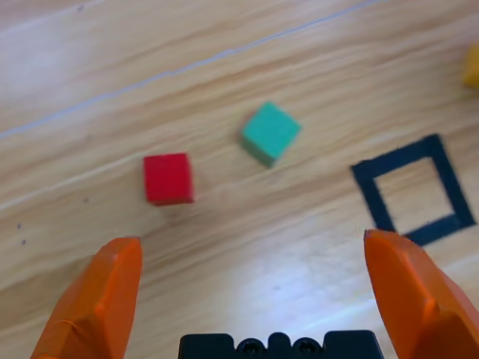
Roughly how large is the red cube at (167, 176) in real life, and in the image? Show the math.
Real size ≈ 4.4 cm
Edge pixels: (165, 154), (170, 203)
Size in pixels = √((170 − 165)² + (203 − 154)²) = 49 px
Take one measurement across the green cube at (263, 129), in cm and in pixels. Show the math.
Real size ≈ 4.0 cm
Edge pixels: (251, 119), (286, 147)
Size in pixels = √((286 − 251)² + (147 − 119)²) = 45 px
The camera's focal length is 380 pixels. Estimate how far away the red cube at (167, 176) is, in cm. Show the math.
Depth = focal length × real size ÷ size in pixels = 380 × 4.4 ÷ 49 = 34.1 cm
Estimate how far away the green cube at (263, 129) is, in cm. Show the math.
Depth = focal length × real size ÷ size in pixels = 380 × 4.0 ÷ 45 = 33.8 cm
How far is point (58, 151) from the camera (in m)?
0.367
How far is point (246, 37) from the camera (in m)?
0.383
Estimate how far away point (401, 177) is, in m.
0.379
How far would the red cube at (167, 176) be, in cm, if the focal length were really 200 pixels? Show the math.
Depth = focal length × real size ÷ size in pixels = 200 × 4.4 ÷ 49 = 18.0 cm
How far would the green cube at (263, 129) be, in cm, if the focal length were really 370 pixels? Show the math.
Depth = focal length × real size ÷ size in pixels = 370 × 4.0 ÷ 45 = 32.9 cm
